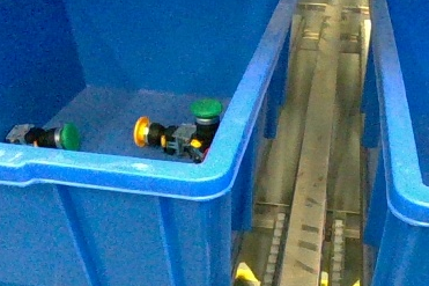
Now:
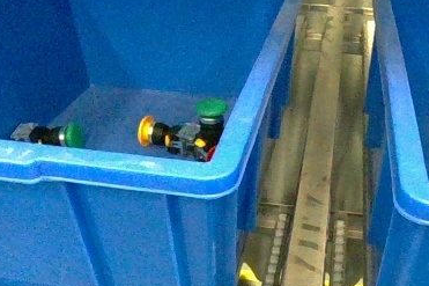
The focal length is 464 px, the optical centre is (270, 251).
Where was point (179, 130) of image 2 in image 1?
[175, 130]
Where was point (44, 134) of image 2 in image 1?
[40, 135]
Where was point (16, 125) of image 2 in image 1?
[11, 127]
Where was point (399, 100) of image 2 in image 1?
[393, 99]
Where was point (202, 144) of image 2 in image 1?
[198, 144]
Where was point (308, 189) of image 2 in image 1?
[304, 189]
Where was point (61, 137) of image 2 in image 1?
[57, 138]
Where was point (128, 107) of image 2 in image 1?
[125, 107]
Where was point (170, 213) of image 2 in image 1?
[163, 215]
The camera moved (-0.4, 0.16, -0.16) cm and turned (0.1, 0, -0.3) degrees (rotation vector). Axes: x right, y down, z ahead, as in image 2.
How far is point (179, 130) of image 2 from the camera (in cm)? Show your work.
In image 1: (175, 130)
Lens distortion: small
Without the rotation = (175, 130) rotated by (-0.1, 0, 0.3) degrees = (176, 130)
Shift in x = 176 - 179 = -3 px, too small to triangulate
Estimated depth: about 59.2 cm
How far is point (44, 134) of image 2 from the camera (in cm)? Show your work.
In image 1: (40, 135)
Lens distortion: small
Without the rotation = (40, 135) rotated by (-0.1, 0, 0.3) degrees = (41, 135)
Shift in x = 41 - 44 = -3 px, too small to triangulate
Estimated depth: about 54.4 cm
